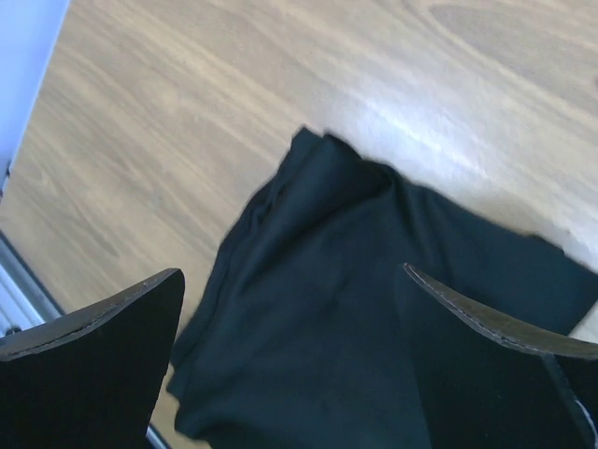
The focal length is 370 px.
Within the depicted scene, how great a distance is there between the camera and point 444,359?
0.10 metres

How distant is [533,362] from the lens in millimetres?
61

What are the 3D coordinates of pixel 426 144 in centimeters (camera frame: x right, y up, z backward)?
(7.2, 4.7, -21.1)

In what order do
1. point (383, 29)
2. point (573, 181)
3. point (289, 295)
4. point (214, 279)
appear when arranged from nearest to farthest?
point (573, 181) < point (383, 29) < point (289, 295) < point (214, 279)

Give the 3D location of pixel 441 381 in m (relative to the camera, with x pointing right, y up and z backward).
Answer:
(0.039, -0.043, -0.102)

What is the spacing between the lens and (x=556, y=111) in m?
0.18

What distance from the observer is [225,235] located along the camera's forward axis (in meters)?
0.28

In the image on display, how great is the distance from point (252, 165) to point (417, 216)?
0.12 meters

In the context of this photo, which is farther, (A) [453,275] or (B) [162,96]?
(B) [162,96]

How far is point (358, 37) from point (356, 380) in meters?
0.21

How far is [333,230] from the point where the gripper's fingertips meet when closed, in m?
0.09

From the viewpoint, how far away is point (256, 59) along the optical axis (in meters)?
0.26

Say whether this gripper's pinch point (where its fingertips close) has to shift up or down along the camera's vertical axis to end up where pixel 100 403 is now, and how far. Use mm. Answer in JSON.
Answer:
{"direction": "down", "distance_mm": 23}

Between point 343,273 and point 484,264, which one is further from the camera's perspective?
point 343,273

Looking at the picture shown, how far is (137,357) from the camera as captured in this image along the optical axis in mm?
108

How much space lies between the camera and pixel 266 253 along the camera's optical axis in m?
0.25

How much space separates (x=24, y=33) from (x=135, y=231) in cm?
24.7

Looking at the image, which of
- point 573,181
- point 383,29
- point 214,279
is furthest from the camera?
point 214,279

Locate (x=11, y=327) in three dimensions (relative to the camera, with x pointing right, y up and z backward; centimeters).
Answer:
(-31.7, -11.0, -40.0)

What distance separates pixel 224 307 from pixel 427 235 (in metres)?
0.15

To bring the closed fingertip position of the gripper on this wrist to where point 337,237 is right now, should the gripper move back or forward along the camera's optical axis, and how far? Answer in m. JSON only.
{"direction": "forward", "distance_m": 0.086}

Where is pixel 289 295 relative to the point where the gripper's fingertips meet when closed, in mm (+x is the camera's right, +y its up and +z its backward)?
(-3, -27, -103)

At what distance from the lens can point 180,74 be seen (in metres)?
0.29

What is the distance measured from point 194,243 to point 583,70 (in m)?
0.27

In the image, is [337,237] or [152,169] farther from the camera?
[152,169]

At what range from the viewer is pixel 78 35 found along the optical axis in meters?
0.34

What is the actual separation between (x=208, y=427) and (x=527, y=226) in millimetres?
270
